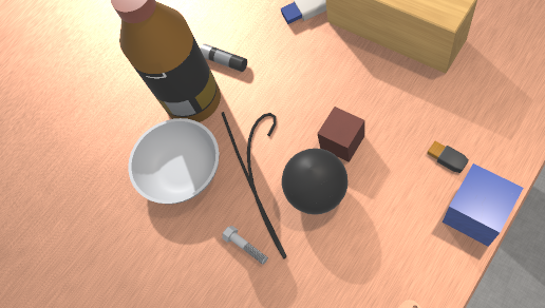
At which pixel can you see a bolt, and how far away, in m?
[243, 244], 0.450 m

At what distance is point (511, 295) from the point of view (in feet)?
3.869

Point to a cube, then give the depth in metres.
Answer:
[341,134], 0.454 metres

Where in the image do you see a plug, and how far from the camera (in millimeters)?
(448, 157), 451 millimeters

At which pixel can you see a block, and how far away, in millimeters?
[482,205], 395 millimeters

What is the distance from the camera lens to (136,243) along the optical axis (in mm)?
478

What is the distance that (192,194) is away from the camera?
0.462m

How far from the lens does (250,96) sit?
0.523 m

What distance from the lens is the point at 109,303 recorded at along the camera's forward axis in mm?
459

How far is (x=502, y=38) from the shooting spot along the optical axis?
1.648ft

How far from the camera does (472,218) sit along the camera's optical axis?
39.3cm

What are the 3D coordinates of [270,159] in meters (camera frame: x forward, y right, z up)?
(0.490, -0.001, -0.006)

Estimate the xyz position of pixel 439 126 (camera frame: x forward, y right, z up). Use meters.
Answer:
(0.475, 0.155, 0.026)

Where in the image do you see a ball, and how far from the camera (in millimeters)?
(315,181), 415 millimeters

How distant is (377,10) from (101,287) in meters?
0.352

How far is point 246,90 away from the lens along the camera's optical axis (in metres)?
0.527

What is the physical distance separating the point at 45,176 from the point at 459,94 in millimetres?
408
